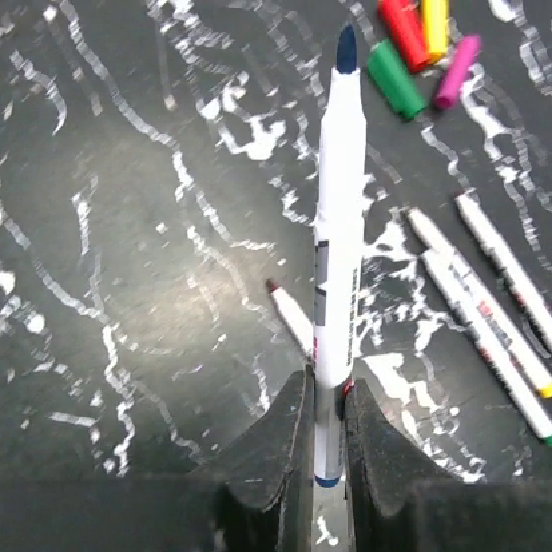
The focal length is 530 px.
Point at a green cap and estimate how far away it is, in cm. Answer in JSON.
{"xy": [386, 67], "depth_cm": 28.0}
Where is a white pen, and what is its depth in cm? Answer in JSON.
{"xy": [489, 239], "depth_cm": 29.0}
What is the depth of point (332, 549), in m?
0.251
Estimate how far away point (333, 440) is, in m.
0.150
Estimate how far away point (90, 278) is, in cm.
23.4
